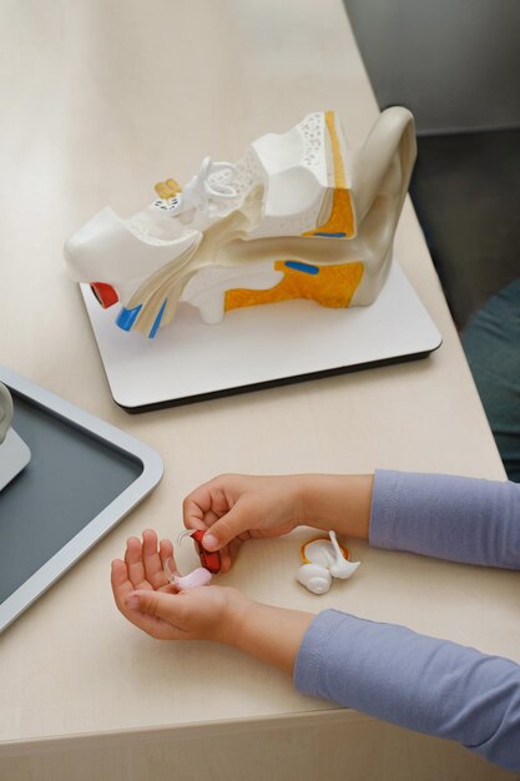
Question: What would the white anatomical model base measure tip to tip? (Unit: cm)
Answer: approx. 29 cm

